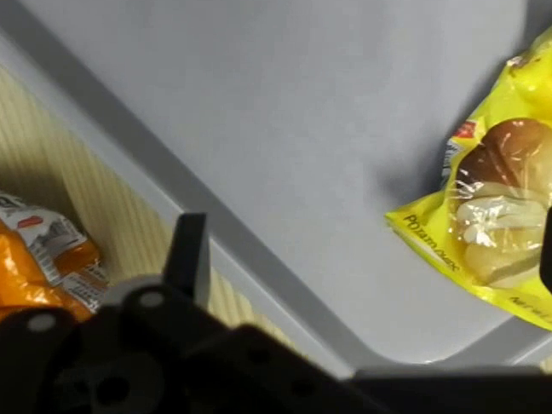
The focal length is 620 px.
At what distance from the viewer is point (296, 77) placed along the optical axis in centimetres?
27.0

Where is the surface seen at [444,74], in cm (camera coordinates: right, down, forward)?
(7.4, -5.8, 27.2)

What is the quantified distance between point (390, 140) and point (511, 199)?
2.27 inches

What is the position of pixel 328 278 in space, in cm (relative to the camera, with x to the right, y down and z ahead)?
(2.6, 3.5, 31.6)

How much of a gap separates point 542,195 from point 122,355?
20.7cm

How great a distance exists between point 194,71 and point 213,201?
0.062m

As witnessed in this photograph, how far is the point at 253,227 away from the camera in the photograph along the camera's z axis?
0.989ft

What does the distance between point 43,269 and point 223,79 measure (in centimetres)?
10.9

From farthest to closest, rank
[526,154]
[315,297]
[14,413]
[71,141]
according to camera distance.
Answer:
[315,297], [71,141], [526,154], [14,413]

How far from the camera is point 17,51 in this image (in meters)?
0.247

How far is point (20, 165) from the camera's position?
286mm

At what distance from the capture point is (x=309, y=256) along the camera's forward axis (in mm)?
310

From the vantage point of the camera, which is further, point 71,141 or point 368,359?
point 368,359

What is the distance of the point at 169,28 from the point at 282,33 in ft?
0.157

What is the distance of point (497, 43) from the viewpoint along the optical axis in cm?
26.7

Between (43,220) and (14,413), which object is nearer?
(14,413)

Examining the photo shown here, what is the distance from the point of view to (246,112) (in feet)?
0.906

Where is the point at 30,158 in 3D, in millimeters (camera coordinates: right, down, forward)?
(-114, -23, 285)

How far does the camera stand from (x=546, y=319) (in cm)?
29.2

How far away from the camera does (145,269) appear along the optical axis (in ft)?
1.025

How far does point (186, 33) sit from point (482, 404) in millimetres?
209

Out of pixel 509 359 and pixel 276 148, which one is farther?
pixel 509 359

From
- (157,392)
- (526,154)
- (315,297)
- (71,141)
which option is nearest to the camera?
(157,392)
